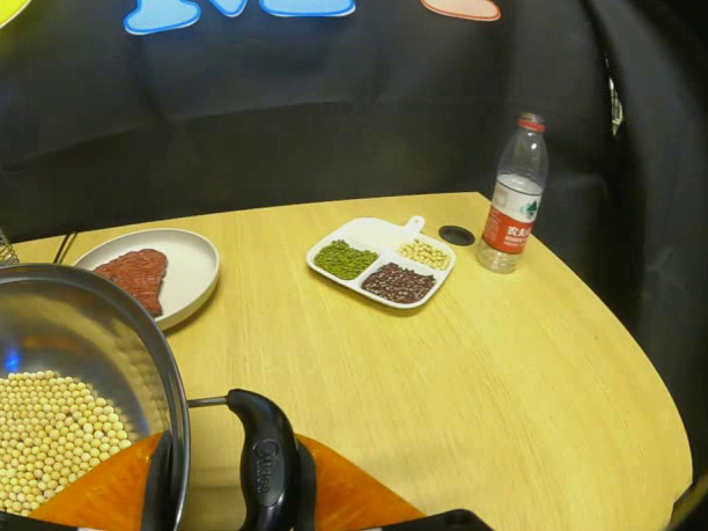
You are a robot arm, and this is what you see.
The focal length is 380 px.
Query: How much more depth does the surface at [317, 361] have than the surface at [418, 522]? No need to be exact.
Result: Roughly 27 centimeters.
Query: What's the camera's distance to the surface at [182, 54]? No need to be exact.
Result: Roughly 43 centimeters.
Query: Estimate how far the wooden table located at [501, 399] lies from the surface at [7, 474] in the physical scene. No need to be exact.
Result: Roughly 38 centimeters.
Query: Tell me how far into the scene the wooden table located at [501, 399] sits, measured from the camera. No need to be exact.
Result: Roughly 31 centimeters.
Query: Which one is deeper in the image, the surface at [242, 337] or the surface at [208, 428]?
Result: The surface at [242, 337].
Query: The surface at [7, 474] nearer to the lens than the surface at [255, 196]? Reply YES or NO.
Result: YES.
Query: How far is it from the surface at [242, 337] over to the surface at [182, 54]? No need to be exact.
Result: Roughly 47 centimeters.
